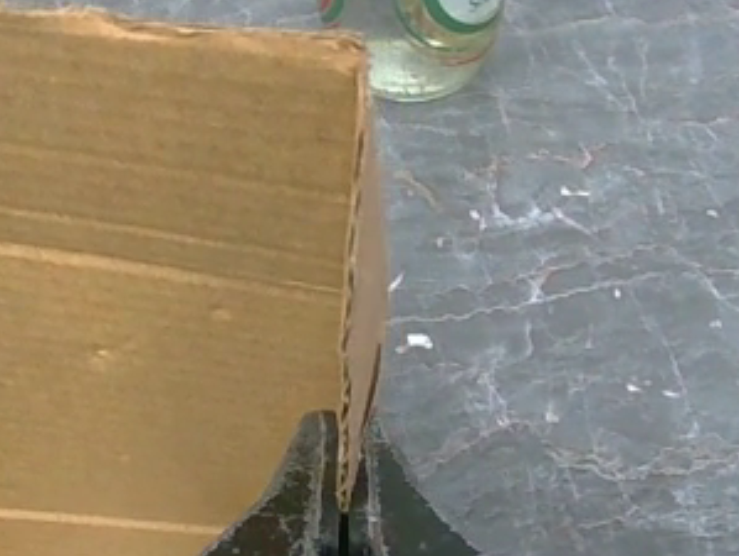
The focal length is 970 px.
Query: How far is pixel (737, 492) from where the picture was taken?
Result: Roughly 10.2 inches.
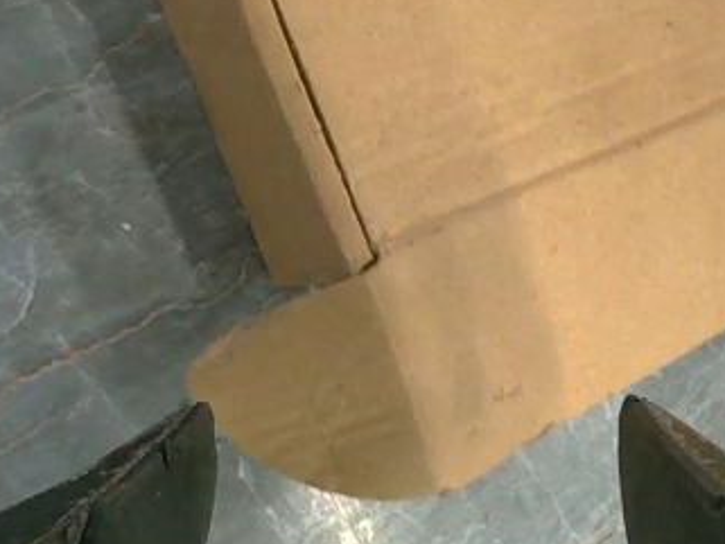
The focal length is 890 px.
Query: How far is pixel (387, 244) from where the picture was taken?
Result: Roughly 6.3 inches.
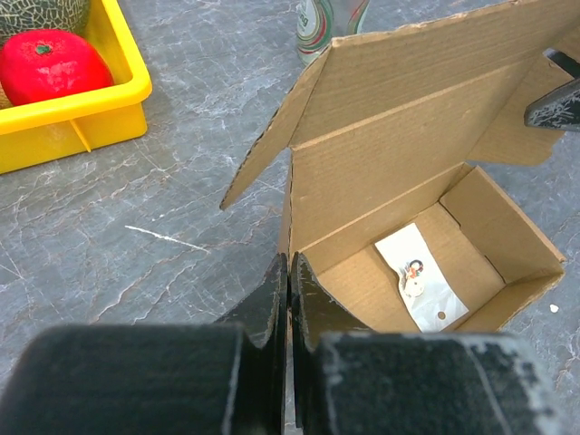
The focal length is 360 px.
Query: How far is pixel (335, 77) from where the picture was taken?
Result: Roughly 3.9 inches.
